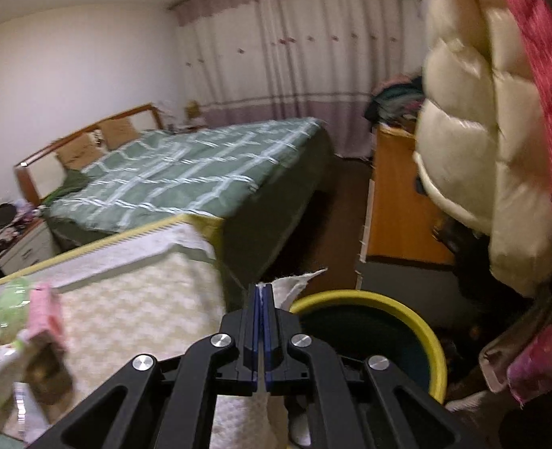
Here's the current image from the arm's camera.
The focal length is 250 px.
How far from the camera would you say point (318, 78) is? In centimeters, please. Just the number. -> 244.6
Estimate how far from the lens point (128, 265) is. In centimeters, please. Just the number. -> 34.1
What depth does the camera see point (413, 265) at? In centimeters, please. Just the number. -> 52.8
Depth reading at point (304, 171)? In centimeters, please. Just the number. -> 151.2
